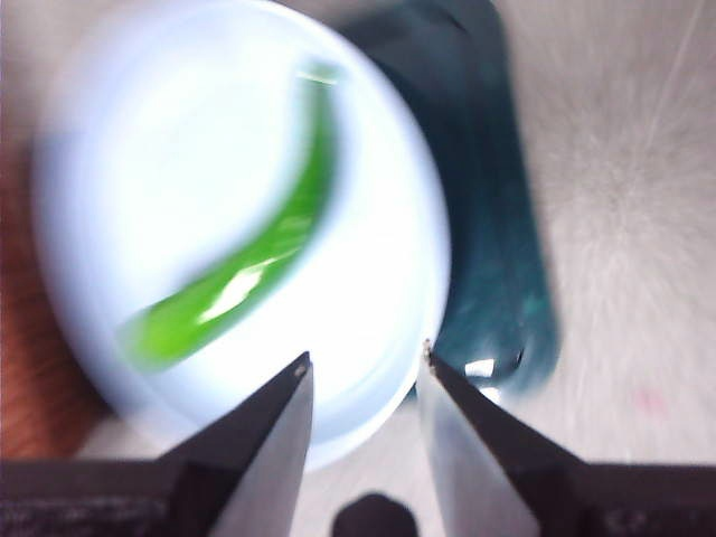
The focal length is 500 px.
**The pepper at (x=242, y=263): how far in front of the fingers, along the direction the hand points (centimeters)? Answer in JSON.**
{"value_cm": 9.7}

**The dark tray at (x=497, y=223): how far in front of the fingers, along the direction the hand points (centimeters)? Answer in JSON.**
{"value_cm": 8.4}

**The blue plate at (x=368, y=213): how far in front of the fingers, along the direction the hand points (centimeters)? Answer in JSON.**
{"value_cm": 10.2}

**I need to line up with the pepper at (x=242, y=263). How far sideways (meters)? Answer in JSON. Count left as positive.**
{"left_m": 0.054}

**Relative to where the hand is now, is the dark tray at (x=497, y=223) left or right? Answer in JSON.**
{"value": "right"}

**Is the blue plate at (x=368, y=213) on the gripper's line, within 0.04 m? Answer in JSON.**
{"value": true}

